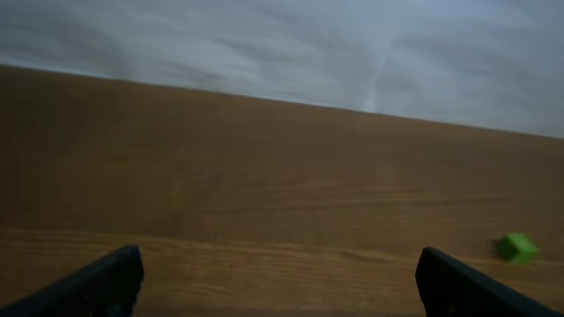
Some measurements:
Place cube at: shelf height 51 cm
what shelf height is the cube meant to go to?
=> 51 cm
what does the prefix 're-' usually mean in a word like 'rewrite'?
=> It usually means to do something again.
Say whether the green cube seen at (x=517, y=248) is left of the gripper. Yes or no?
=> No
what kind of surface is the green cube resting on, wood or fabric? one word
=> Wood
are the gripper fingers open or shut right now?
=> Open, with a wide gap
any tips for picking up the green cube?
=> Center the gripper over it and close gently on two opposite flat sides.
